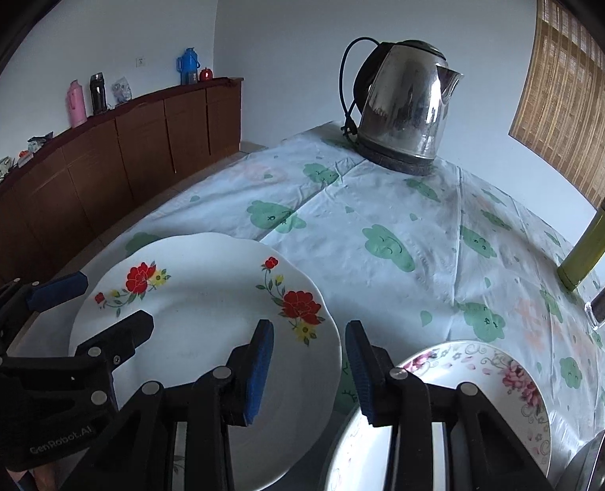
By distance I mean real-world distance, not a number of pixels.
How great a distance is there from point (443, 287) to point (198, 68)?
8.167ft

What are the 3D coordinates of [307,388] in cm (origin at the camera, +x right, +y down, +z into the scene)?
(0.2, 7.7, 11.4)

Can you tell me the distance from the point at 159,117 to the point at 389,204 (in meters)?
1.77

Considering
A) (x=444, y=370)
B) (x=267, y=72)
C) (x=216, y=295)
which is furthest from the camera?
(x=267, y=72)

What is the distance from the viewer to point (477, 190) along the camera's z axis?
403 millimetres

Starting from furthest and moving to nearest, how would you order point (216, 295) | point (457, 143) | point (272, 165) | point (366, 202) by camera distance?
point (457, 143)
point (272, 165)
point (366, 202)
point (216, 295)

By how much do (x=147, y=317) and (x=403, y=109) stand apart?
43.3 centimetres

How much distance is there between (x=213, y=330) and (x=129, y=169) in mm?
1752

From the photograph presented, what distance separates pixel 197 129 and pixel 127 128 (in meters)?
0.65

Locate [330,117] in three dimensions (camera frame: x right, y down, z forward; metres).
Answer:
(0.210, -0.978, 1.660)

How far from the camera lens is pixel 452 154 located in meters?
1.31

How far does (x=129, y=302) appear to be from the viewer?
0.463ft

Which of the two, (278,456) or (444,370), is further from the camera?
(444,370)

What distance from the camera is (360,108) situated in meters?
0.44

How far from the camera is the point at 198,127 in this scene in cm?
170.8

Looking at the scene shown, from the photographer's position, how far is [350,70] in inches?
53.14

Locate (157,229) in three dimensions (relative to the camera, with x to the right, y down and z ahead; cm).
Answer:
(-14.6, -1.8, 21.5)

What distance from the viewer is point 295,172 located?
1.066 ft

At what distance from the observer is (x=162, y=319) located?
0.15m

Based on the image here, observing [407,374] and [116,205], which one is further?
[116,205]

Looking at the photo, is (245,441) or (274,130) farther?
(274,130)

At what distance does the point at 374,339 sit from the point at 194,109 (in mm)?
2041

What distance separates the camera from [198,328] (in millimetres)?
147
